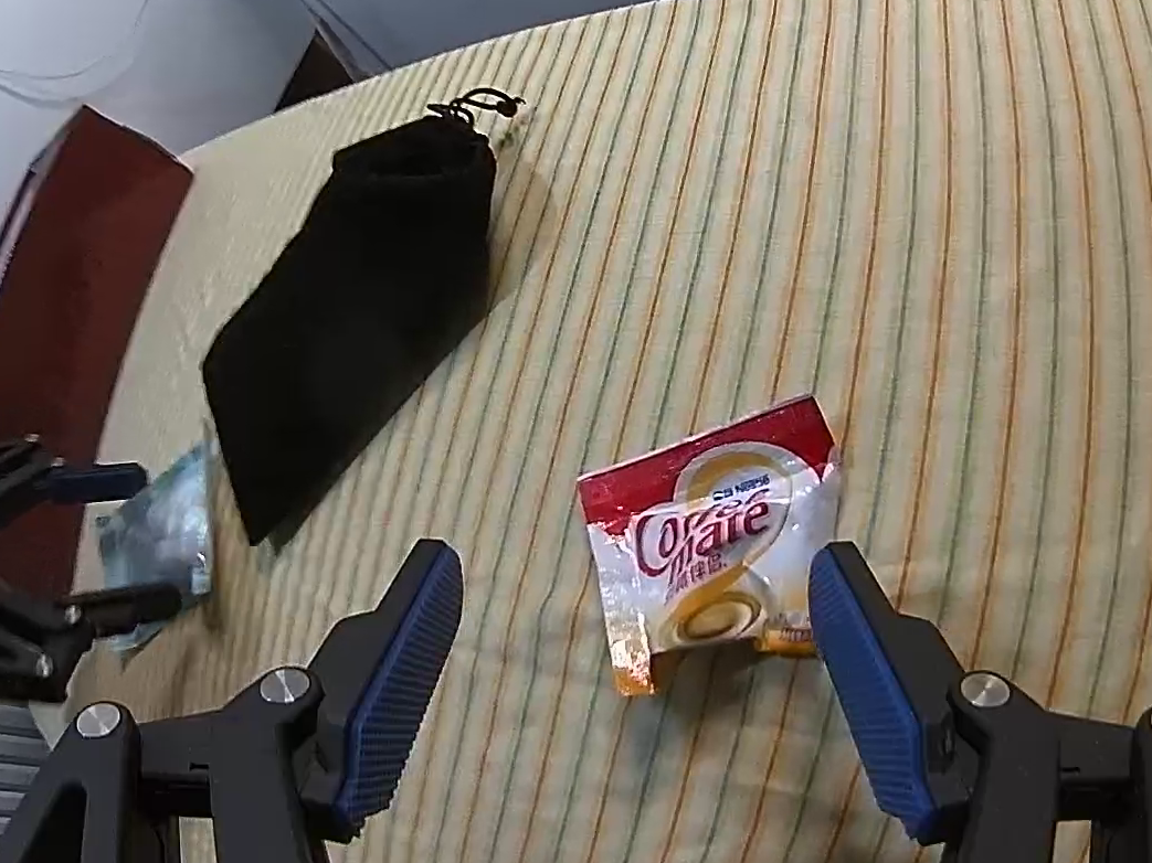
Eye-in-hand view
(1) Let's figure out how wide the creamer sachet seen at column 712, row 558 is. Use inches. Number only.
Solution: 2.2
